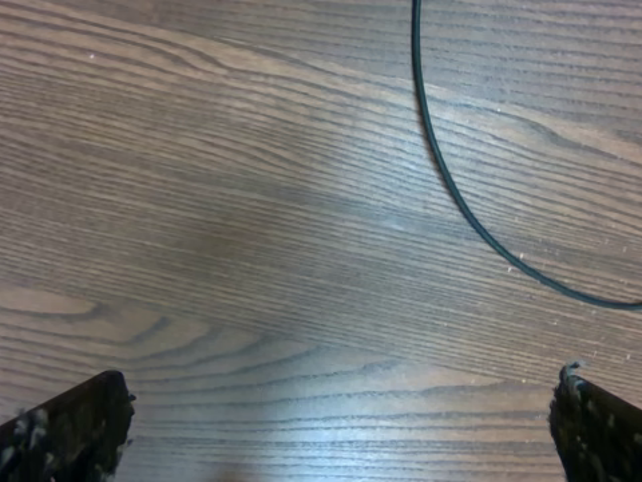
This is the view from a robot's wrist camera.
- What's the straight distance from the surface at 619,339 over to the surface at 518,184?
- 4.8 inches
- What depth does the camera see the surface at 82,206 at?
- 10.2 inches
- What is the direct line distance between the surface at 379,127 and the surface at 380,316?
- 4.4 inches
